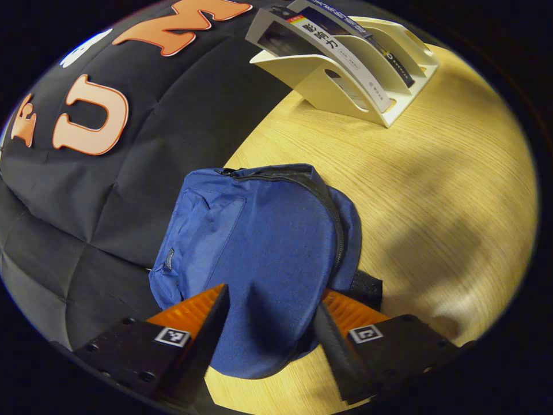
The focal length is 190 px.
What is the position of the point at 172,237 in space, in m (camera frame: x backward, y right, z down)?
(-0.340, -0.219, 0.072)

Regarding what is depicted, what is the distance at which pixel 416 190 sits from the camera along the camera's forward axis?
148 mm

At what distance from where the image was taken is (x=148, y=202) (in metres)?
0.574

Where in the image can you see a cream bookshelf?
(354, 86)

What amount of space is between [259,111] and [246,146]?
0.145 metres

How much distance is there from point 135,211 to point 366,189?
729 mm

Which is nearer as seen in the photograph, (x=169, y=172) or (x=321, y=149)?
(x=321, y=149)

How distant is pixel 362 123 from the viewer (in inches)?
9.31

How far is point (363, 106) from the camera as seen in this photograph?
203 millimetres

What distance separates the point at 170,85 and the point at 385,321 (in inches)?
25.50

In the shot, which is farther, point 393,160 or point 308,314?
point 393,160

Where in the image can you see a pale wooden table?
(440,173)

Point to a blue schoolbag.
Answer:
(262, 253)

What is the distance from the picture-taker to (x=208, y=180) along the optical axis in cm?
34.2

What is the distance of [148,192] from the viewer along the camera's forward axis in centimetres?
55.3

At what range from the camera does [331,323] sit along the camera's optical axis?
0.081 meters

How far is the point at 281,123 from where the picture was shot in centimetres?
44.7

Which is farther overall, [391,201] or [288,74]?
[288,74]

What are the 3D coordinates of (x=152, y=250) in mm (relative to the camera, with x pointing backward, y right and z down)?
(-592, -489, 191)

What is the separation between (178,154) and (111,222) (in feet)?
1.292
